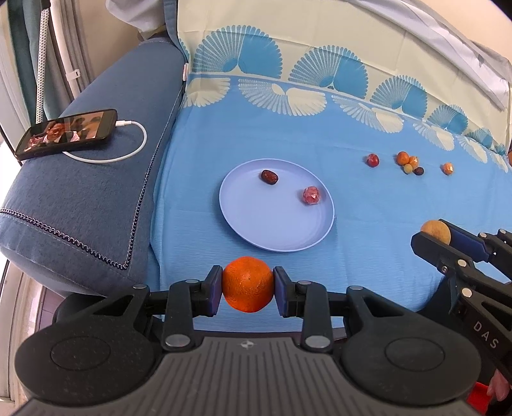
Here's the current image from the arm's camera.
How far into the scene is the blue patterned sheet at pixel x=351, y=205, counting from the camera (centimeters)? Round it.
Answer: Approximately 43 cm
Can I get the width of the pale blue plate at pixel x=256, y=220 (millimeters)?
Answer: Approximately 197 mm
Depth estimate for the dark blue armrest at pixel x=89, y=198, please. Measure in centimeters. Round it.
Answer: Approximately 23 cm
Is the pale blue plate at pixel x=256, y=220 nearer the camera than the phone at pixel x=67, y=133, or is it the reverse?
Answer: The phone
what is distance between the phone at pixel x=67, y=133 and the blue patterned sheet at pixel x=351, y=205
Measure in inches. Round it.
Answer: Approximately 19 in
